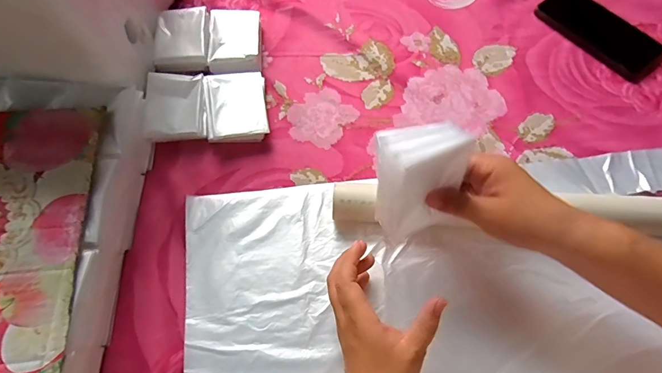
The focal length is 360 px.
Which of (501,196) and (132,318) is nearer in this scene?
(501,196)

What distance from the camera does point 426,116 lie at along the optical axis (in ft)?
1.47

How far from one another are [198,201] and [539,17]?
0.52 metres

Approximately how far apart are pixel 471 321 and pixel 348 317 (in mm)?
140

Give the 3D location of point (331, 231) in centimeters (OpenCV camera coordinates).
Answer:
(0.0, 4.7, 38.8)

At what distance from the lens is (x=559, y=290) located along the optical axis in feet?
1.18

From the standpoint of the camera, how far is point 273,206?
15.68 inches

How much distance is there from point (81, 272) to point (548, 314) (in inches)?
17.07

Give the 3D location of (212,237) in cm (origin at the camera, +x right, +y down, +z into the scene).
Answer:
(-12.5, 5.3, 38.5)

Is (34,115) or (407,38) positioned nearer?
(34,115)

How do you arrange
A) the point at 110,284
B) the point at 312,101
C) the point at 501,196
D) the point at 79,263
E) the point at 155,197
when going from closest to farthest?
the point at 501,196 < the point at 79,263 < the point at 110,284 < the point at 155,197 < the point at 312,101

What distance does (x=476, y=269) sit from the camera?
0.37m

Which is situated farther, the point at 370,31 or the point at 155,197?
the point at 370,31

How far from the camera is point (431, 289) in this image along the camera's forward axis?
364 mm

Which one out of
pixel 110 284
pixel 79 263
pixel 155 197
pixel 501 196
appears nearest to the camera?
pixel 501 196

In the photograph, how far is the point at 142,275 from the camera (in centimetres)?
36.9

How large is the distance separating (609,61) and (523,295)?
0.34 m

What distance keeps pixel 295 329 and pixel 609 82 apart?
491mm

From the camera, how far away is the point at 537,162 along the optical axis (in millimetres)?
419

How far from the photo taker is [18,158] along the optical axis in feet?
1.16

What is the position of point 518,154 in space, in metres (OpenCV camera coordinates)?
(0.219, -0.038, 0.424)

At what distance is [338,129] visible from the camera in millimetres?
440

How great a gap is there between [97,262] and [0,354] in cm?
9.0
